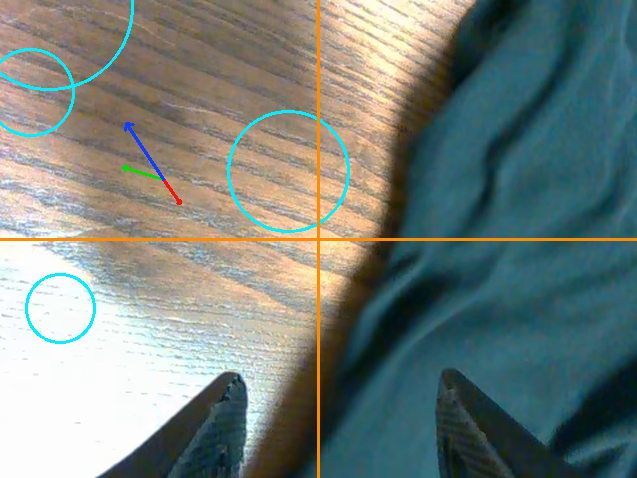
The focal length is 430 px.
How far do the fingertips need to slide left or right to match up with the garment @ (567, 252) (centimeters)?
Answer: 14.2 to the right
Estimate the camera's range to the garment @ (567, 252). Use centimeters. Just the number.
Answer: 25.8
